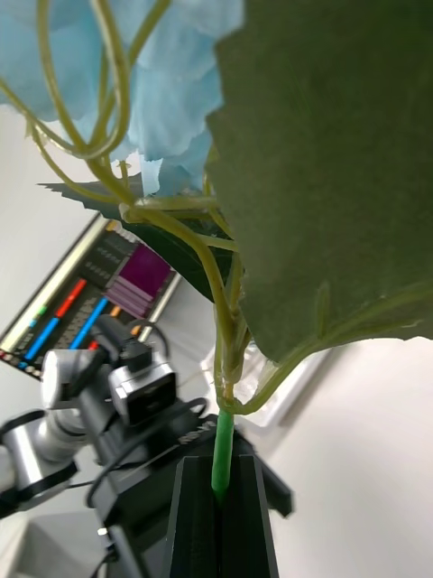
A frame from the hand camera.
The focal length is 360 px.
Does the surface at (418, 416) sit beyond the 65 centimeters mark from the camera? No
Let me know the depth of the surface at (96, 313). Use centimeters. 197.9 centimeters
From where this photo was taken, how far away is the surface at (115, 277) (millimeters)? 2090 millimeters
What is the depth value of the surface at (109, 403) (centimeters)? 31.8 centimeters
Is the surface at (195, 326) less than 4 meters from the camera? Yes
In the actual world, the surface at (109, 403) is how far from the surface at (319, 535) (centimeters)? 39.5 centimeters
